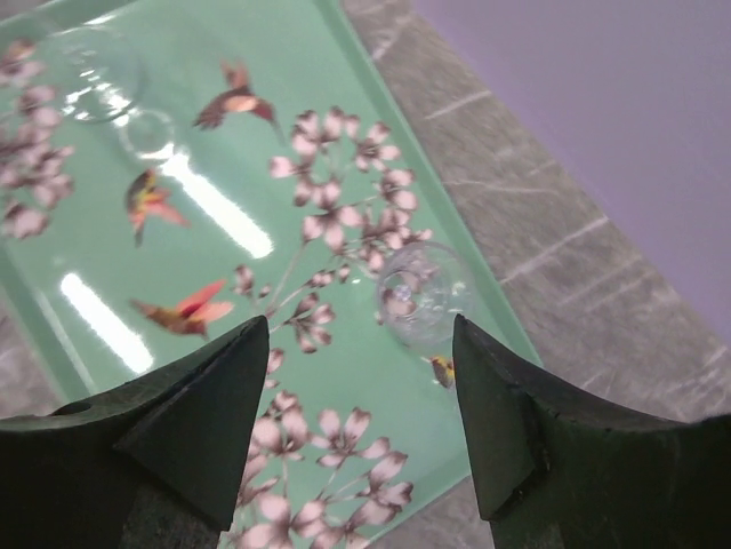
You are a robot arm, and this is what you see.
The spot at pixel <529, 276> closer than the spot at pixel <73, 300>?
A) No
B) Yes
A)

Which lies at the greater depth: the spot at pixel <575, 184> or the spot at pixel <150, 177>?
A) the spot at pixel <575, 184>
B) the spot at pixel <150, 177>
A)

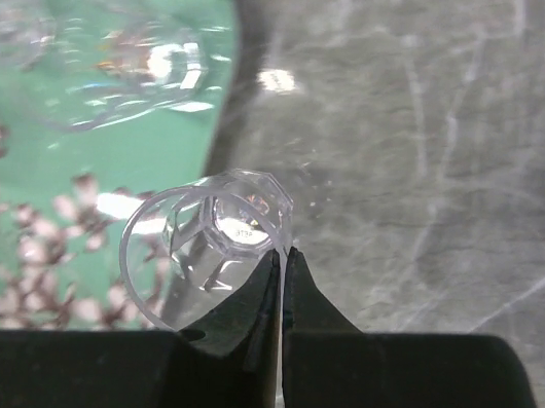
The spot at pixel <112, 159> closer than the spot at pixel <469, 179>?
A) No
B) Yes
A)

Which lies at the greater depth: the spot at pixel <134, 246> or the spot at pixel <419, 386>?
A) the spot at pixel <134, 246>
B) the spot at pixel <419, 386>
A)

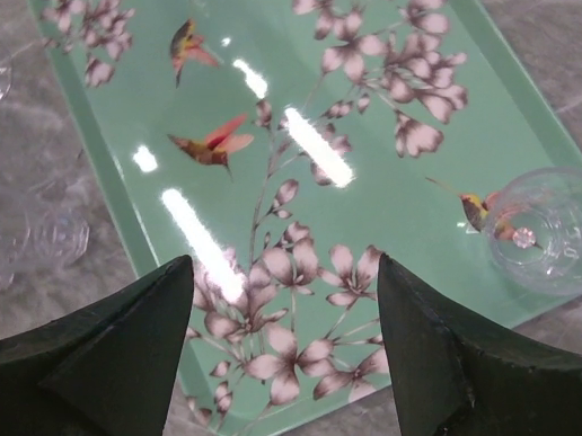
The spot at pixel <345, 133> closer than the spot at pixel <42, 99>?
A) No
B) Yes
B)

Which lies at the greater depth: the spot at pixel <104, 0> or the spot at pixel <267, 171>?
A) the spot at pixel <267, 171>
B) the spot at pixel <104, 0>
B)

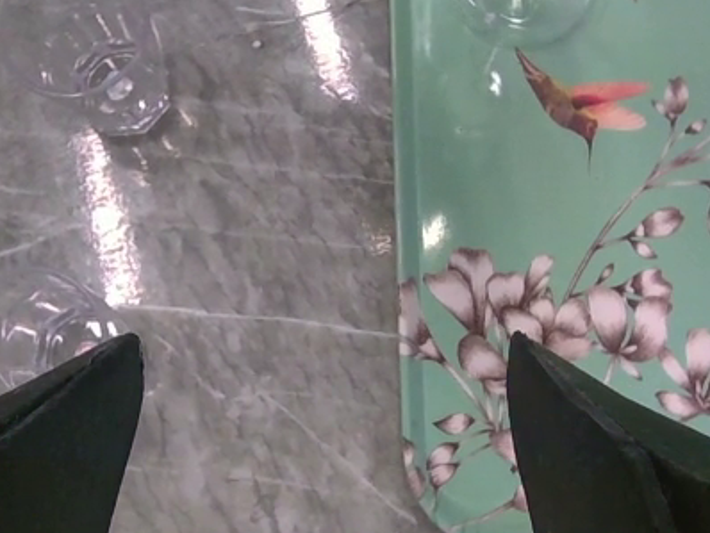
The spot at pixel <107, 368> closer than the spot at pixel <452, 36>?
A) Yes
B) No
A)

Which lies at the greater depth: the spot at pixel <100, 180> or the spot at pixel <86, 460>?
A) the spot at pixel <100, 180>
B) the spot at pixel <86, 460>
A)

